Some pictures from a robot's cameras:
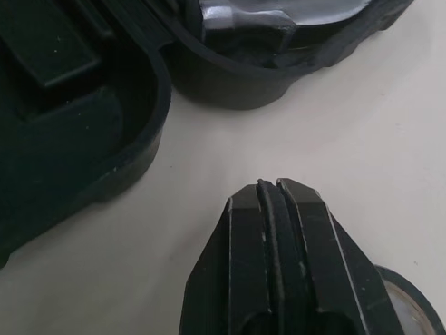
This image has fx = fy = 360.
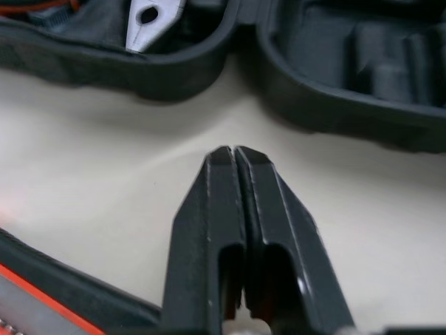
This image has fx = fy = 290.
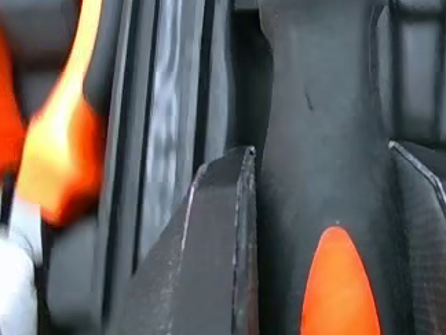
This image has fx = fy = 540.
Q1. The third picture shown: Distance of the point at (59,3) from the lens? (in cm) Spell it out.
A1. Fifteen centimetres.

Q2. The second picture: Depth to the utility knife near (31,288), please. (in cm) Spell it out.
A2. Eight centimetres.

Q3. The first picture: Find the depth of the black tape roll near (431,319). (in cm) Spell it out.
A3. Ten centimetres.

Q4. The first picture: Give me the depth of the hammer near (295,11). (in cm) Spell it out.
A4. Twelve centimetres.

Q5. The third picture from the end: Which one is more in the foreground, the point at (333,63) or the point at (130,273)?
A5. The point at (130,273).

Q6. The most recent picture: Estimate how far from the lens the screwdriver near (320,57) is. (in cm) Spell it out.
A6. Nine centimetres.

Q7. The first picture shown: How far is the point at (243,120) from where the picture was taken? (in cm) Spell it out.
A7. Thirteen centimetres.

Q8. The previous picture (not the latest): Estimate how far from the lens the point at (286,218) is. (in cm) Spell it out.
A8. Six centimetres.

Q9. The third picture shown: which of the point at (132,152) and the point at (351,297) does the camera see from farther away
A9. The point at (132,152).

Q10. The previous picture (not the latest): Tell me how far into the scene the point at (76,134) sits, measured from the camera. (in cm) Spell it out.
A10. Eleven centimetres.

